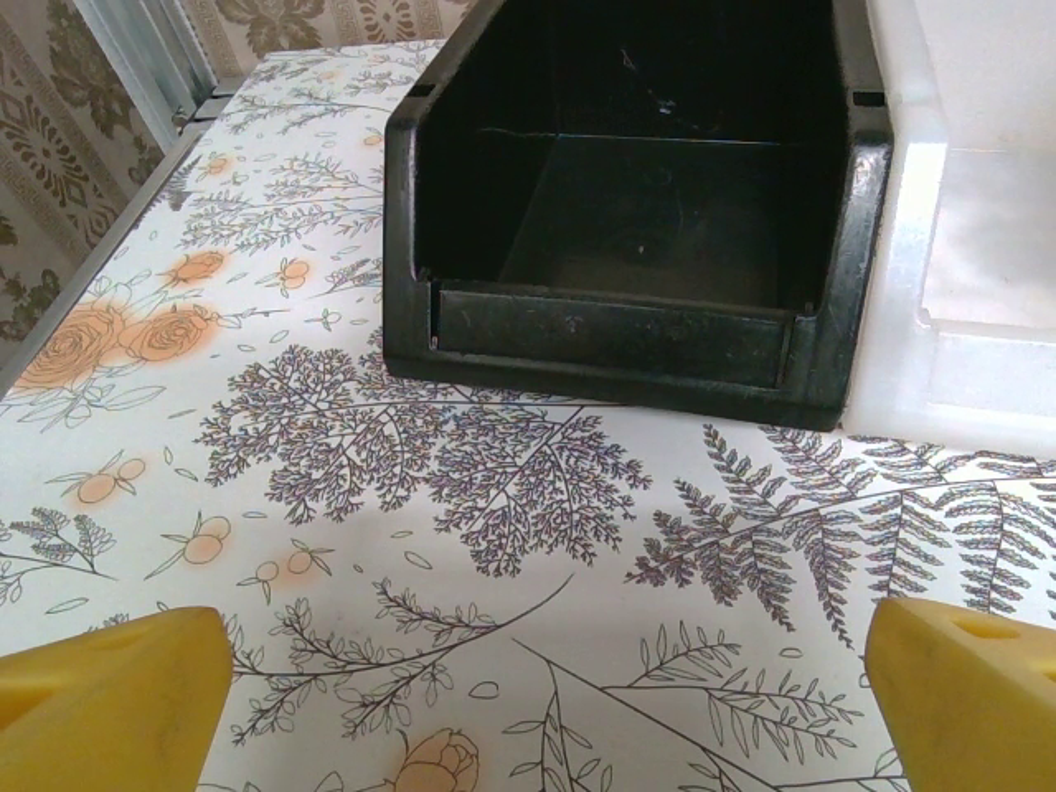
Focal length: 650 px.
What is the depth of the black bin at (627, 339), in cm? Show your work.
Actual span ≈ 12.0 cm
Edges: (385, 205), (880, 216)
Apparent span = √((880 − 385)² + (216 − 205)²) = 495 px
Depth = focal length × actual span / apparent span = 650 × 12.0 / 495 = 15.8 cm
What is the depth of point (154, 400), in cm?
22.2
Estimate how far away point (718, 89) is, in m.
0.264
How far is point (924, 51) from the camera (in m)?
0.159
